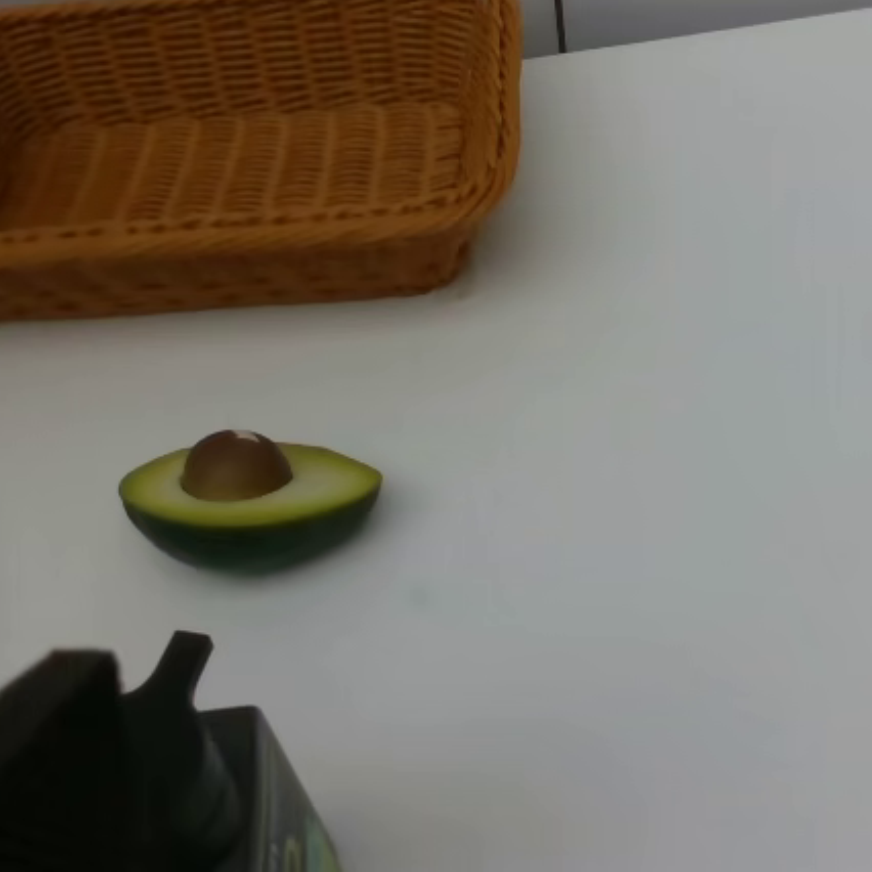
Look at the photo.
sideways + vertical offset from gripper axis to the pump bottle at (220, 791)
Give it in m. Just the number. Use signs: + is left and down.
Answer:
0.072, 0.116
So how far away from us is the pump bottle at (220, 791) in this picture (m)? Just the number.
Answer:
0.280
